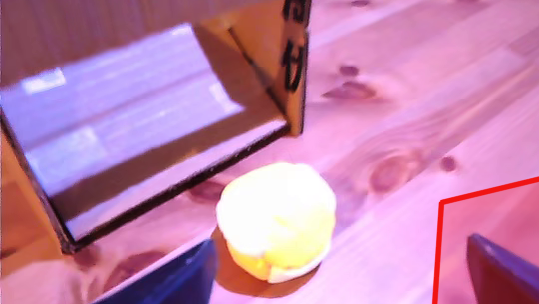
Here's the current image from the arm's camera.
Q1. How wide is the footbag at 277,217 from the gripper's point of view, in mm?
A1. 56 millimetres.

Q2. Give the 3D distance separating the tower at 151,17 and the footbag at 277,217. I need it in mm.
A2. 97 millimetres.

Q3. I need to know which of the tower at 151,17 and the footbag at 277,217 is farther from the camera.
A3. The footbag.

